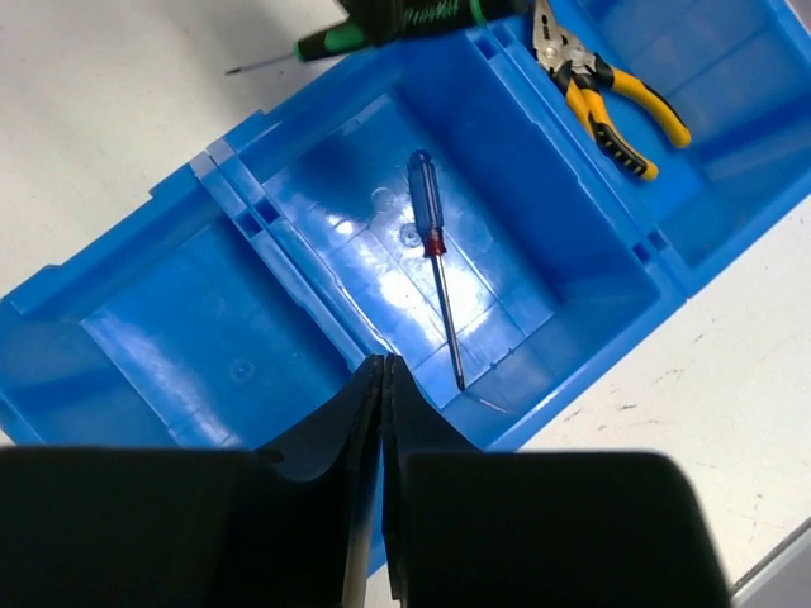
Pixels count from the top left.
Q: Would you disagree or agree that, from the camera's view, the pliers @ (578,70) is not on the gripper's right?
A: disagree
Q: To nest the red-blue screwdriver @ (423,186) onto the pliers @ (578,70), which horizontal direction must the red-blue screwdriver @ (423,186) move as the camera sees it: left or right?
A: right
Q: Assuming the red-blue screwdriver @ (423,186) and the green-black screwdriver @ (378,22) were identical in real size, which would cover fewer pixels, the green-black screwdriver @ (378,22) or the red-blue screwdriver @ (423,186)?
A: the red-blue screwdriver
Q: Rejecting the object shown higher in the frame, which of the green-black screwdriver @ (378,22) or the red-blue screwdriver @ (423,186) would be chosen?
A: the red-blue screwdriver
